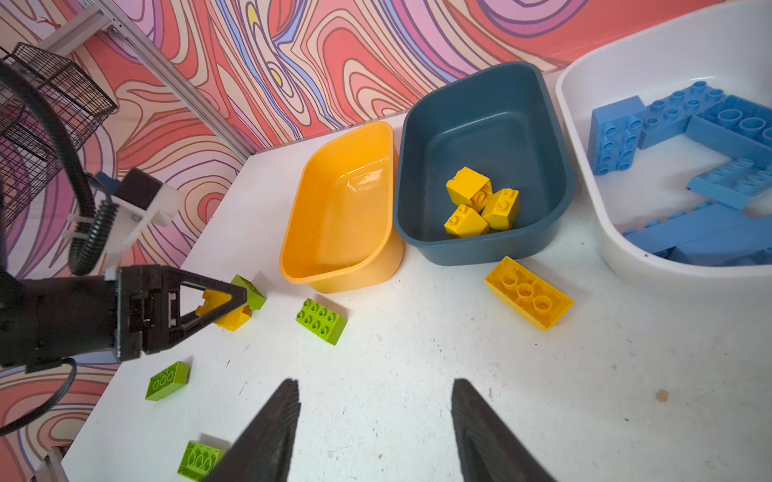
Operator: With the least rotation, the arm should get the white container at (x=633, y=59) off the edge of the image. Should the camera yaw left or right?
Robot: left
Operator: Which edge of the yellow lego at (x=526, y=293), left or right as the camera sees it, should a person grab to hold it at the end nearest the gripper?
Robot: left
